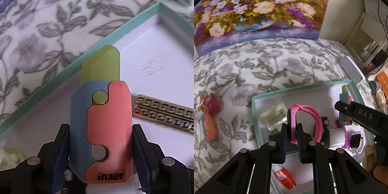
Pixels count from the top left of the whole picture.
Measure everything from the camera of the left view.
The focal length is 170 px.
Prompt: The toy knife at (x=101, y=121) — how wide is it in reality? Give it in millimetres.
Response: approximately 40 millimetres

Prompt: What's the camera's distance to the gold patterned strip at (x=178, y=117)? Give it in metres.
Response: approximately 0.13 metres

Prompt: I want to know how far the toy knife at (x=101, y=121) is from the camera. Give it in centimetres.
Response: approximately 11 centimetres

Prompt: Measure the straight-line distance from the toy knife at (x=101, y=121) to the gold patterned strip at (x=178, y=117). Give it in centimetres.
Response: approximately 7 centimetres

